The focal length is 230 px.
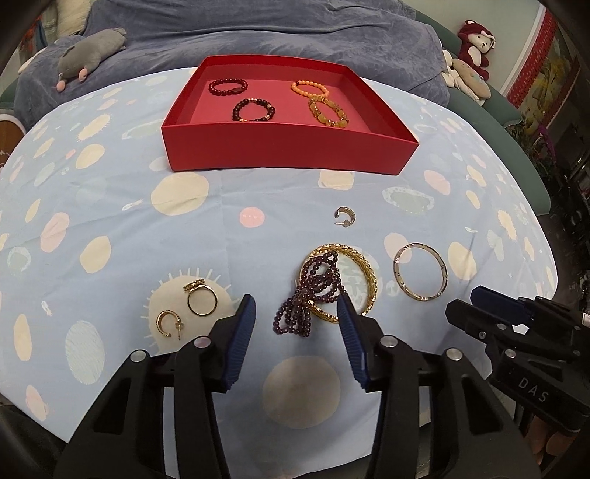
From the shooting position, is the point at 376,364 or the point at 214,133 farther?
the point at 214,133

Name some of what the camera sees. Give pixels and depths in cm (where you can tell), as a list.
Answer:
- spotted tablecloth (111,206): 15.2 cm
- red box (288,153): 18.9 cm
- gold ring (202,299)
- purple bead strand (313,287)
- gold hoop earring (168,323)
- woven gold bangle (363,280)

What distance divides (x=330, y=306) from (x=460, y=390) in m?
0.107

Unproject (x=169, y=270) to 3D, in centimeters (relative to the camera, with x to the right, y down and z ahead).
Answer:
(-8.7, 2.1, 13.9)

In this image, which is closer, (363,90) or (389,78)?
(363,90)

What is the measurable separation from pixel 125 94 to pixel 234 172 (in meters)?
0.326

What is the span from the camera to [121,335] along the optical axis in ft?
0.356

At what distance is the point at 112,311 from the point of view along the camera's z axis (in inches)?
4.50

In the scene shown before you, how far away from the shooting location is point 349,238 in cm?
17.9

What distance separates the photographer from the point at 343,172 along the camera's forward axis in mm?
216

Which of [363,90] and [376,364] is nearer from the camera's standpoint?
[376,364]

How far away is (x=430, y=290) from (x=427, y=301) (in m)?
0.012

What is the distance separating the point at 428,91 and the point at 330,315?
1.243m

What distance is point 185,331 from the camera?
12.2cm

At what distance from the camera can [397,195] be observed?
0.218m

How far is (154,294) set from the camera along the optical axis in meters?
0.129

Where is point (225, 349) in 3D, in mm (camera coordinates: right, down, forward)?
(-26, 41, 75)

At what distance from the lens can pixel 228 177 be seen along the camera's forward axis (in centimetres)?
18.8
